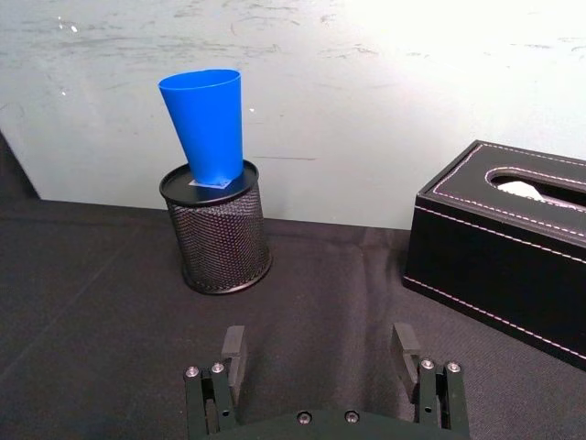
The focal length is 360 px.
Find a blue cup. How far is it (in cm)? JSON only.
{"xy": [202, 100], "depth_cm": 25.5}
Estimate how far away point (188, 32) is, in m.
0.58
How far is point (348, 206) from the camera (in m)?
0.69
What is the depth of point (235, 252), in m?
0.30
